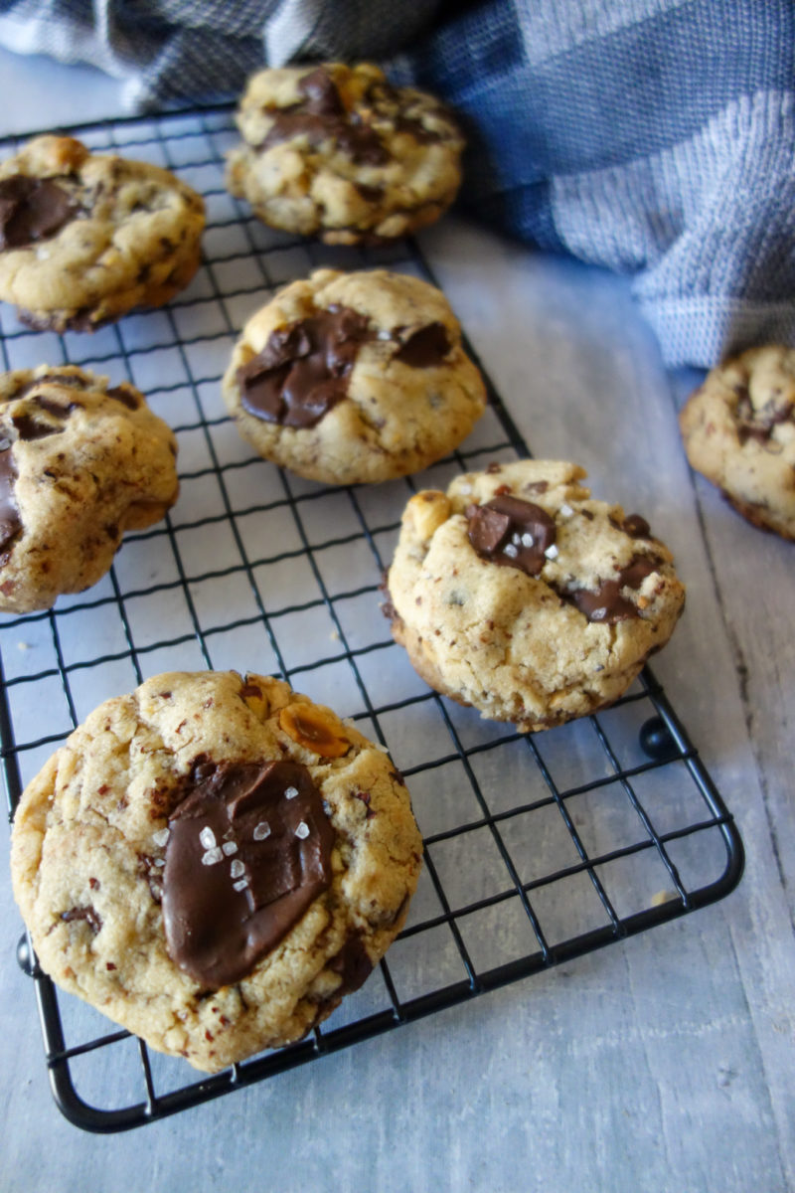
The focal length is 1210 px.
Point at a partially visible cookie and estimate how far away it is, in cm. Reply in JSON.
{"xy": [215, 861], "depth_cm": 24.4}
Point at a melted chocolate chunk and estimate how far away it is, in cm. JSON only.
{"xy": [243, 867], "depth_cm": 24.4}
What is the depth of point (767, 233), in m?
0.330
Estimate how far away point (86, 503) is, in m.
0.282
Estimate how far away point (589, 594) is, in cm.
28.3
